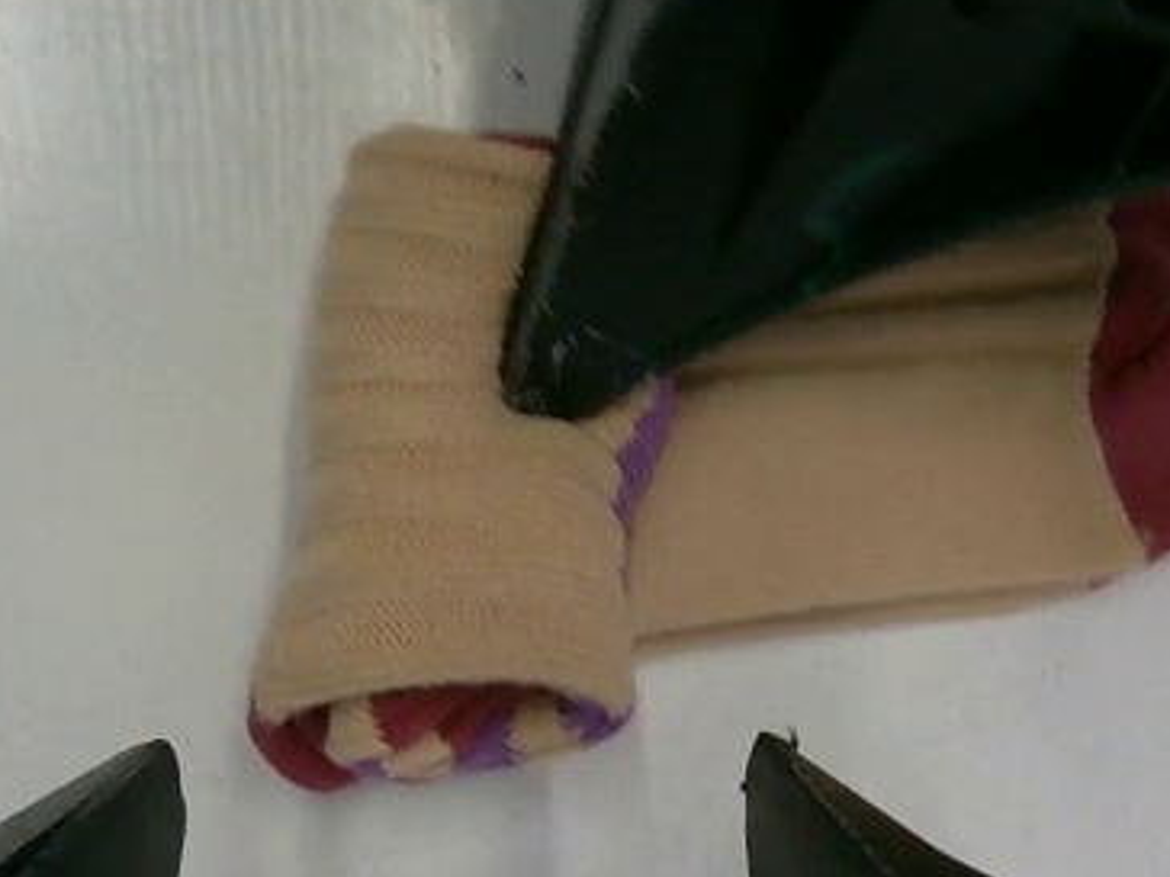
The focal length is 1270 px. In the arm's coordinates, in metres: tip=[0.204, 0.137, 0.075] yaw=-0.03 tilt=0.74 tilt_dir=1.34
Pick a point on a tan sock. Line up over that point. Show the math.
Tan sock: pixel (885, 454)
Where the gripper would land: (428, 713)
Error right in the picture ≈ 0.082 m
Error up in the picture ≈ 0.035 m
Picture right, in the arm's axes = (cos(yaw), sin(yaw)) = (cos(-0.03), sin(-0.03)) = (1.000, -0.030)
Picture up, in the arm's axes = (-sin(yaw), cos(yaw)) = (0.030, 1.000)
Move = error right * picture right + error up * picture up = 0.082 * (1.000, -0.030) + 0.035 * (0.030, 1.000) = (0.083, 0.033) m
New position = tip + move = (0.204, 0.137) + (0.083, 0.033) = (0.287, 0.170) m
Distance to move = sqrt(0.083^2 + 0.033^2) = 0.089 m
Lined up before the move (within 0.02 m)? 0.089 >= 0.02, so no
